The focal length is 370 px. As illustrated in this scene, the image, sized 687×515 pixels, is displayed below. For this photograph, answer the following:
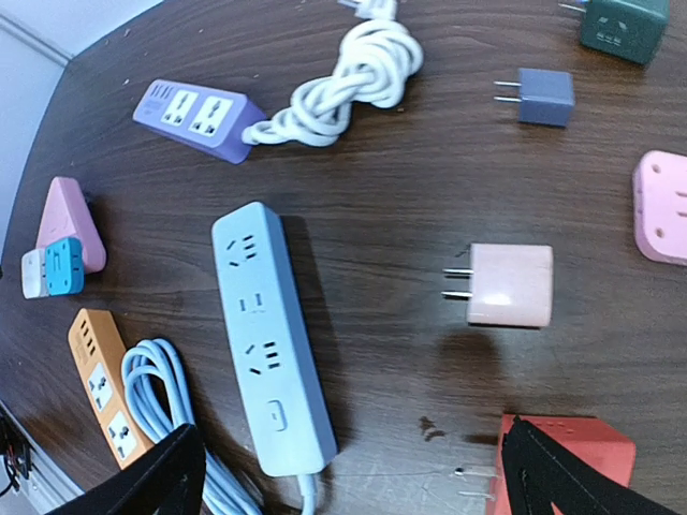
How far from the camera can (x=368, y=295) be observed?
0.222m

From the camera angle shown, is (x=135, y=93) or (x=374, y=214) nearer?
(x=374, y=214)

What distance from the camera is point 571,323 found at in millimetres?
177

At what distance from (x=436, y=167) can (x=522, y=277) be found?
9.3 centimetres

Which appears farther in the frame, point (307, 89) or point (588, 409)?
point (307, 89)

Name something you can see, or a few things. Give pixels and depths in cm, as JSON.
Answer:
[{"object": "dark green cube", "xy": [623, 27], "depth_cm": 15.9}, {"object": "small pink plug", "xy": [510, 284], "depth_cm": 16.9}, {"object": "red adapter", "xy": [574, 438], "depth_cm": 12.3}, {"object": "pink adapter", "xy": [660, 209], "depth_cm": 15.4}, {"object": "grey-blue plug", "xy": [545, 98], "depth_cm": 18.0}]

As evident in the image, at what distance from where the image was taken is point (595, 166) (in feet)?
0.615

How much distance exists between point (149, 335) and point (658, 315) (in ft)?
1.238

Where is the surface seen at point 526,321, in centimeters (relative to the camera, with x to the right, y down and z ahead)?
(8.9, 3.3, 16.5)

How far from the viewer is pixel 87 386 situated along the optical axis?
260 millimetres

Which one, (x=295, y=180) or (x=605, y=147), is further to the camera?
(x=295, y=180)

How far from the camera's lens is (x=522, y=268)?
16.8cm

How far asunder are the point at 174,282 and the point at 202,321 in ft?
0.155

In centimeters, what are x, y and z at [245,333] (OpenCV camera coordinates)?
(-6.4, 4.8, 21.5)

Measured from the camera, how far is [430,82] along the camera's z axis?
23.9cm

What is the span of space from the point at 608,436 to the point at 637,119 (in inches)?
7.85

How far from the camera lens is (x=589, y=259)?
0.180 meters

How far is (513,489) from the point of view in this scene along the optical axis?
83 mm
